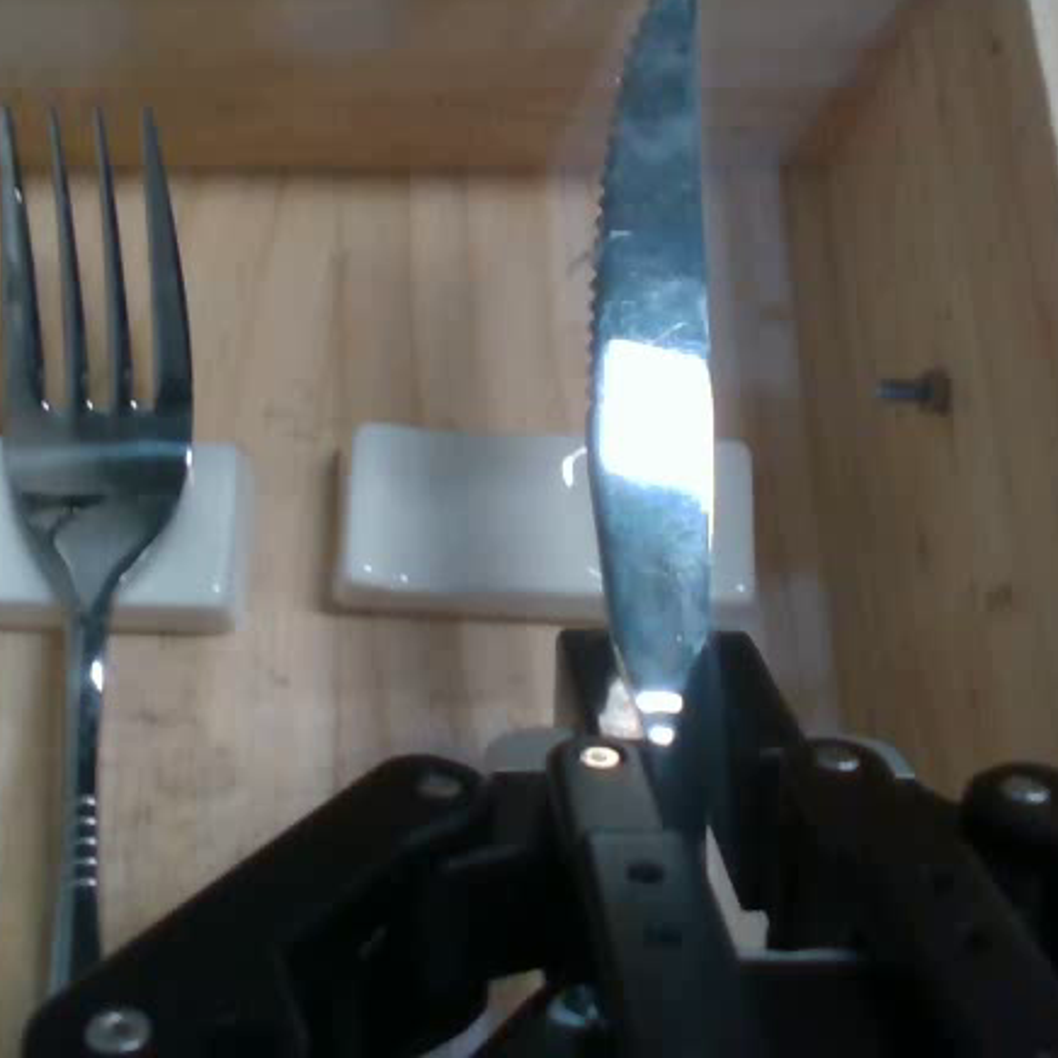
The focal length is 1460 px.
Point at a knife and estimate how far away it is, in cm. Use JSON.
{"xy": [651, 401], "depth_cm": 17.5}
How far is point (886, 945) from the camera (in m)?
0.108
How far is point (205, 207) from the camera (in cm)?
29.7
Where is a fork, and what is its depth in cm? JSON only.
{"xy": [95, 474], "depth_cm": 25.0}
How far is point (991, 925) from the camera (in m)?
0.106
